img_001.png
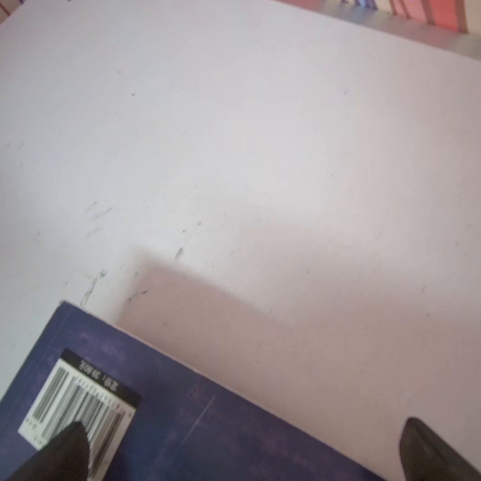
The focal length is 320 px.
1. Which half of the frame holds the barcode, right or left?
left
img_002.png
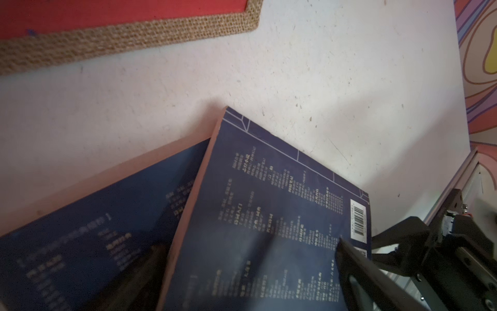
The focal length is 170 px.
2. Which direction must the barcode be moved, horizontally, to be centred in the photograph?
left
